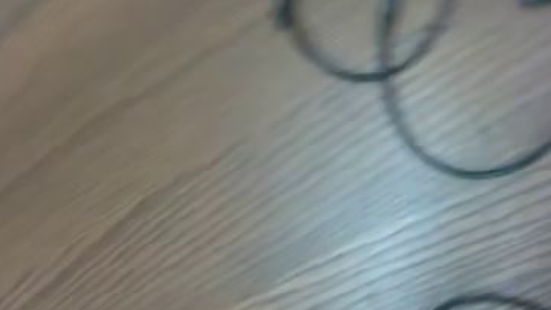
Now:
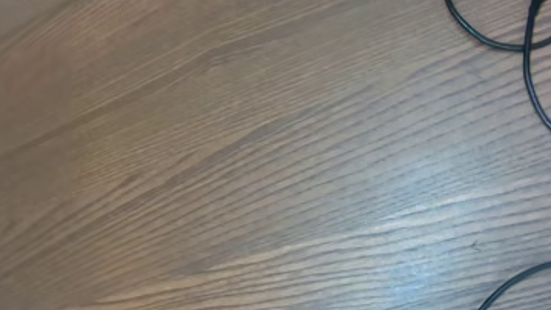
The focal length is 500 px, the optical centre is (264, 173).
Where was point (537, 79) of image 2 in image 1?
[404, 106]
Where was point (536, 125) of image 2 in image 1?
[409, 157]
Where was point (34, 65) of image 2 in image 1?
out of view
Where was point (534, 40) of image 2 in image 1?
[393, 65]
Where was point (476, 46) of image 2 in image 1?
[338, 81]
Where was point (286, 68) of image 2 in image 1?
[155, 133]
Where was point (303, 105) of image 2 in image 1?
[179, 170]
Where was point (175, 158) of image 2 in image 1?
[65, 247]
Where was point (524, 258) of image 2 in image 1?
[422, 302]
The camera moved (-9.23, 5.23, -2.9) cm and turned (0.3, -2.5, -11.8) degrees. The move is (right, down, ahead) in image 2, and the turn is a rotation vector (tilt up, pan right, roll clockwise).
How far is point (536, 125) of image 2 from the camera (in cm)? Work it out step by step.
Same point in image 1: (409, 157)
Lens distortion: small
Without the rotation = (409, 157) rotated by (-0.3, 2.5, 11.8) degrees = (433, 192)
Disparity in x = 433 - 536 = -103 px
Pixels from centre = 433 - 264 = 169 px
Depth = (focal length * move right - pixels from centre * move ahead) / disparity = (500 * (-9.23) - 169 * (-2.9)) / (-103) = (-4615 - (-490.1)) / (-103) = -4124.9 / (-103) = 40.0 cm
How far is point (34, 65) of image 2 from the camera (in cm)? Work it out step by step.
Same point in image 1: out of view, so can't triangulate
Depth by eye: about 63.6 cm
